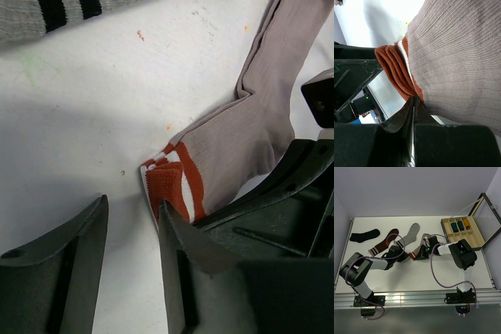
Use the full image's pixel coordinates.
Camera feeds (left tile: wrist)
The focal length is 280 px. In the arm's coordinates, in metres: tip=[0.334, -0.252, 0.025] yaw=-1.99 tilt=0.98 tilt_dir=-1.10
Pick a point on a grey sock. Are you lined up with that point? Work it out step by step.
Grey sock: at (10, 18)
Where the gripper would land if lowered straight down: (116, 199)
Gap right in the picture ≈ -0.058 m
Gap up in the picture ≈ 0.079 m
Picture right, in the arm's axes = (cos(yaw), sin(yaw)) = (cos(-1.99), sin(-1.99)) = (-0.407, -0.913)
Picture up, in the arm's axes = (-sin(yaw), cos(yaw)) = (0.913, -0.407)
Move = gap right * picture right + gap up * picture up = -0.058 * (-0.407, -0.913) + 0.079 * (0.913, -0.407) = (0.096, 0.021) m
Target = tip + move = (0.334, -0.252) + (0.096, 0.021) = (0.430, -0.231) m
Length of the move = sqrt(0.096^2 + 0.021^2) = 0.098 m
Lined up (within 0.02 m)? 0.098 >= 0.02, so no
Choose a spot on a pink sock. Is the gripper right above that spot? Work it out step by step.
Pink sock: at (250, 127)
Where the gripper would land if lowered straight down: (116, 199)
Gap right in the picture ≈ 0.131 m
Gap up in the picture ≈ 0.040 m
Picture right, in the arm's axes = (cos(yaw), sin(yaw)) = (cos(-1.99), sin(-1.99)) = (-0.407, -0.913)
Picture up, in the arm's axes = (-sin(yaw), cos(yaw)) = (0.913, -0.407)
Move = gap right * picture right + gap up * picture up = 0.131 * (-0.407, -0.913) + 0.040 * (0.913, -0.407) = (-0.017, -0.136) m
Target = tip + move = (0.334, -0.252) + (-0.017, -0.136) = (0.317, -0.388) m
Length of the move = sqrt((-0.017)^2 + (-0.136)^2) = 0.137 m
Lined up (within 0.02 m)? 0.137 >= 0.02, so no
